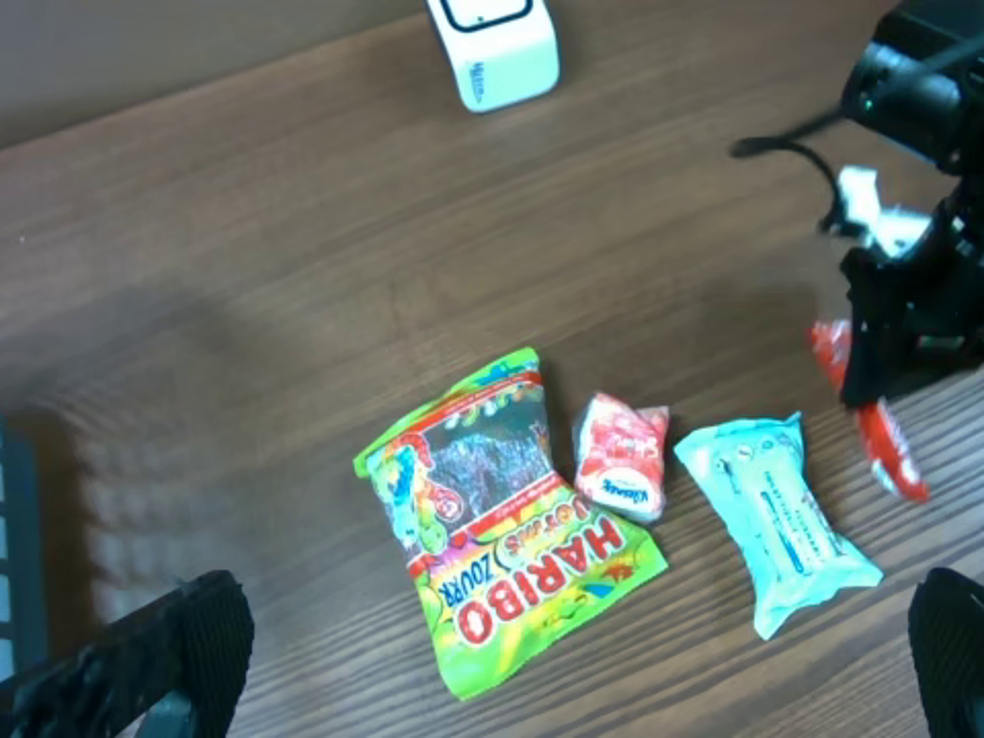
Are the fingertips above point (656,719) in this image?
yes
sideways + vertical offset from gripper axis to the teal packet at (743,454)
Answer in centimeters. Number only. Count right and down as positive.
(9.6, 15.1)
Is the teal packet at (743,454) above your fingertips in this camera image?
yes
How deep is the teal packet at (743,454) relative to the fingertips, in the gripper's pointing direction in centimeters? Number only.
27.0
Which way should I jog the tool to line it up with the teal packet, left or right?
right
